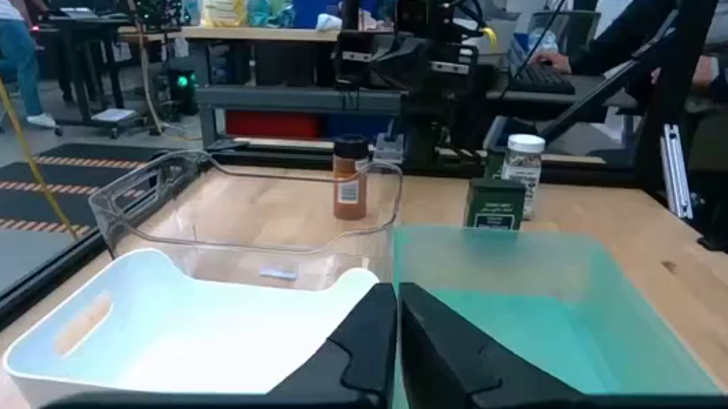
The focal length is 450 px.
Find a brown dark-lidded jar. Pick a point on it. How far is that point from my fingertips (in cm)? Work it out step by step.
Where the fingertips would meet: at (393, 309), depth ≈ 11.0 cm
Brown dark-lidded jar: at (352, 145), depth ≈ 55.8 cm
Forward = object depth − fingertip depth = 55.8 − 11.0 = 44.8 cm
Right of the fingertips ≈ -0.9 cm
Down from the fingertips ≈ -12.7 cm
Total distance = √(forward² + right² + down²) = √(44.8² + (-0.9)² + (-12.7)²) = 46.6 cm
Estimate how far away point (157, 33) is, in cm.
447.5
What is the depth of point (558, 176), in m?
0.74
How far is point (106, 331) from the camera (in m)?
0.32
